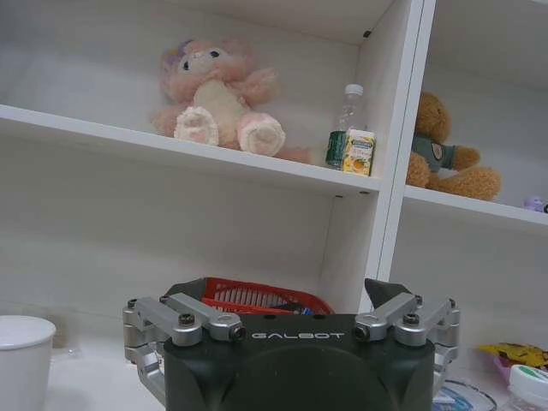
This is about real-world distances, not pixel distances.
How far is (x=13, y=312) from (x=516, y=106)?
45.67 inches

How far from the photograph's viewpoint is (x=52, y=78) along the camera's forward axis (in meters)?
0.68

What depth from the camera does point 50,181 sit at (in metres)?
0.68

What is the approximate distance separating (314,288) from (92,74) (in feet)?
2.14

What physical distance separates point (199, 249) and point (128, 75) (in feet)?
1.29

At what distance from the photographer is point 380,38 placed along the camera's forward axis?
61.7 centimetres

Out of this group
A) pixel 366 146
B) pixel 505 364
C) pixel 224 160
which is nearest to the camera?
pixel 224 160

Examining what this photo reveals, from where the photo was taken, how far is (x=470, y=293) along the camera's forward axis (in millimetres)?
767

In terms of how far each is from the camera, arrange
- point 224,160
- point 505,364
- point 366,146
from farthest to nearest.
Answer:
point 505,364 → point 366,146 → point 224,160

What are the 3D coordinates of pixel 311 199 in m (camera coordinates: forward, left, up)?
(0.730, -0.090, 0.020)

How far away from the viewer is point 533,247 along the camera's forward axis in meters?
0.78

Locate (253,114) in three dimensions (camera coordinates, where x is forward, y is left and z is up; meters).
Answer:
(0.567, 0.027, 0.160)

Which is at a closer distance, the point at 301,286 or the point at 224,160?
the point at 224,160

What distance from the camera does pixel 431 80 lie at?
0.76 metres

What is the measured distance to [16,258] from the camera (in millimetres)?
672

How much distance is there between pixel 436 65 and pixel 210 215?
61.2cm

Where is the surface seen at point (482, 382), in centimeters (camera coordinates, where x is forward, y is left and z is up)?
(70.2, -45.0, -36.8)

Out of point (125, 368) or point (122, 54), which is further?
point (122, 54)

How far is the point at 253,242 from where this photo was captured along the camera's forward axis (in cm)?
71.8

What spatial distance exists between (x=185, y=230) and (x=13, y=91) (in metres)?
0.45

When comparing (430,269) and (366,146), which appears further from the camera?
(430,269)

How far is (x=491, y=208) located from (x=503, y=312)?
40.9 centimetres

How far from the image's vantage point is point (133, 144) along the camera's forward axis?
47.3 cm
